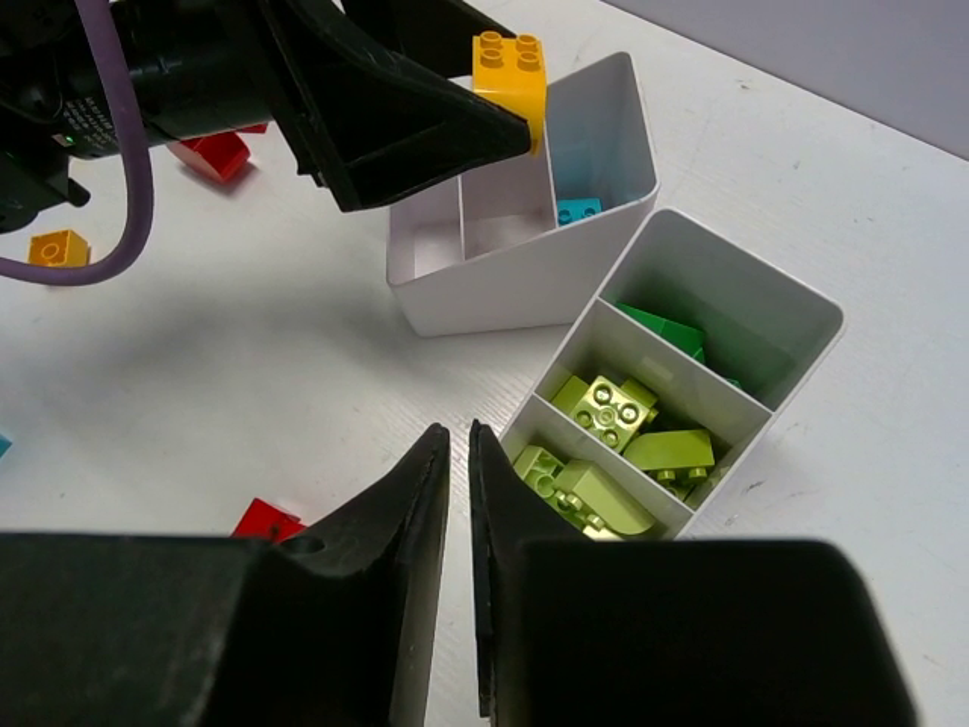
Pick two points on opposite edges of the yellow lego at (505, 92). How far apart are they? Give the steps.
Real size ≈ 3.0 cm
Edges: (474, 92), (545, 92)
Size in pixels = 545 - 474 = 71 px
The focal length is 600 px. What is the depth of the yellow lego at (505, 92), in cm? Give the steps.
Distance from the camera = focal length × real size / size in pixels = 600 × 3.0 / 71 = 25.4 cm
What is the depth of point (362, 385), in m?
0.398
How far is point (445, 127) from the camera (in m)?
0.241
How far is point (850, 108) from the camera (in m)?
0.440
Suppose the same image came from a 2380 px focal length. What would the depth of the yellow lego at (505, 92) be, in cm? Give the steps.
Distance from the camera = focal length × real size / size in pixels = 2380 × 3.0 / 71 = 100.6 cm
